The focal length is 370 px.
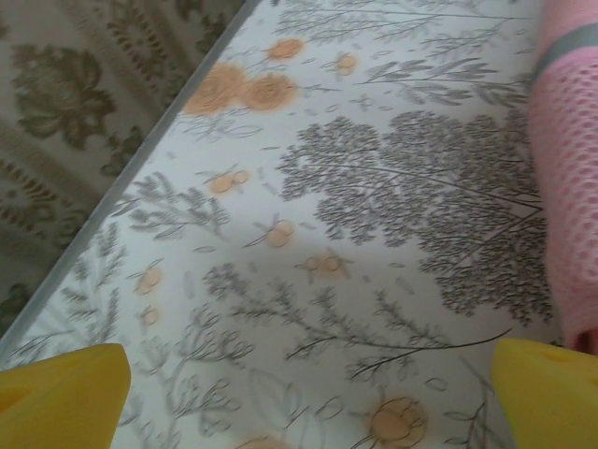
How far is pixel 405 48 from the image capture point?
0.708 feet

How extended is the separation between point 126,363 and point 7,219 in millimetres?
187

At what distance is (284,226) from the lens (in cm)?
17.9

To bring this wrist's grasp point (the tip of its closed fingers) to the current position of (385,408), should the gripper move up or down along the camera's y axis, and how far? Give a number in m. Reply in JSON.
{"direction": "down", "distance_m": 0.034}

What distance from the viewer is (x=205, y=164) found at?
0.21 meters

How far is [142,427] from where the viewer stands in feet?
0.49

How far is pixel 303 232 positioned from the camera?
0.18 metres

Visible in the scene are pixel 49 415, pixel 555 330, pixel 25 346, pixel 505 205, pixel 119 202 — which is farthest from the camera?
pixel 119 202

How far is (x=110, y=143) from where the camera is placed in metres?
0.27

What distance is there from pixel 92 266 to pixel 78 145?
0.10 metres

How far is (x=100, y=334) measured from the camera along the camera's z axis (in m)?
0.17

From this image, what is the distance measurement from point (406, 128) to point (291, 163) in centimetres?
6.3

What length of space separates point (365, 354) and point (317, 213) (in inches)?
2.71

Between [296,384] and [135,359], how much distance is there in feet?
0.25

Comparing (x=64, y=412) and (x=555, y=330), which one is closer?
(x=64, y=412)

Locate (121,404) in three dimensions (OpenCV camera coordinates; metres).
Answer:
(-0.046, 0.046, 0.092)

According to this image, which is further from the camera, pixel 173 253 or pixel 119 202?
pixel 119 202

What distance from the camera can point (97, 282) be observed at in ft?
0.62

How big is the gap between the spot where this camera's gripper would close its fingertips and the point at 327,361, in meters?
0.06

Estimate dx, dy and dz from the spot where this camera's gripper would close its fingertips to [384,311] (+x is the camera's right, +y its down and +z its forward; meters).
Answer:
(0.032, 0.002, 0.057)

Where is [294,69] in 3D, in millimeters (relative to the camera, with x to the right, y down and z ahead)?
(-5, -98, 229)

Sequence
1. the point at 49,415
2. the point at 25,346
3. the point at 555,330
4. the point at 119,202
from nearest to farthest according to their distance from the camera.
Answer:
the point at 49,415 → the point at 555,330 → the point at 25,346 → the point at 119,202

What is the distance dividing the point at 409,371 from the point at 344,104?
143 mm

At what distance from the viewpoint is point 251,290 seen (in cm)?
16.8

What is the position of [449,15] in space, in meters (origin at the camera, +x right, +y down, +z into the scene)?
(0.090, -0.128, 0.220)

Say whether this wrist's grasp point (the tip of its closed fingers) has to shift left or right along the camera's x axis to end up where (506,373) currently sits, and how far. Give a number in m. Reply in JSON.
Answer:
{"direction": "right", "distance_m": 0.048}

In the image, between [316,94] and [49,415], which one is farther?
[316,94]
